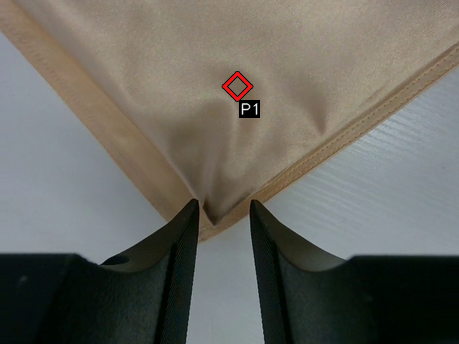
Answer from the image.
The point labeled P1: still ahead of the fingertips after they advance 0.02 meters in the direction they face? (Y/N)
Y
